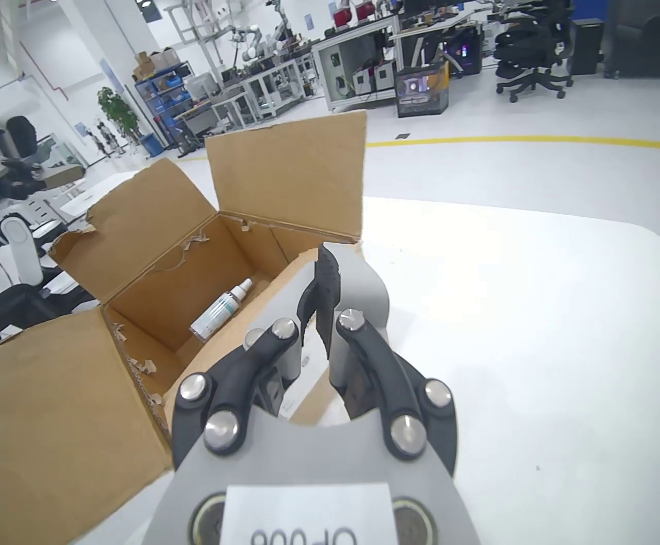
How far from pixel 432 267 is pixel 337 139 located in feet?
0.874

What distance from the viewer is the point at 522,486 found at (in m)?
0.201

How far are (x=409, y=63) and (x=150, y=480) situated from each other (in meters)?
3.689

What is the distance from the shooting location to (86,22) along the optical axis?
3928 millimetres

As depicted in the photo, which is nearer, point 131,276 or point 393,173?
point 131,276

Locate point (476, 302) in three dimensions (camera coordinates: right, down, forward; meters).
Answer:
(0.217, 0.057, 0.342)

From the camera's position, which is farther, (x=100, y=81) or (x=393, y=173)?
(x=100, y=81)

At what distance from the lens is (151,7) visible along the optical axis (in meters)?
4.827

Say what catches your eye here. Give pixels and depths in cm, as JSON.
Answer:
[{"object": "box", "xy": [128, 268], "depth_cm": 36.9}, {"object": "spray bottle", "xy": [220, 309], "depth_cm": 44.5}]

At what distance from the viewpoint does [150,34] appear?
4.723 metres

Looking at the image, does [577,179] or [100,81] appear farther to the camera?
[100,81]

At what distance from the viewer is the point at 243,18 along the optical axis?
5108mm

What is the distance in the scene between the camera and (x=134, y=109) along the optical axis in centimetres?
519.7

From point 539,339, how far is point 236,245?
0.491 meters

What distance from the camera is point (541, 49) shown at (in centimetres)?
192.5

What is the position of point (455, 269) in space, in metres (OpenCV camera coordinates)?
(0.213, 0.011, 0.392)

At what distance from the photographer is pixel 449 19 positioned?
240.2cm

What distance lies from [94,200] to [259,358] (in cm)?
226.0
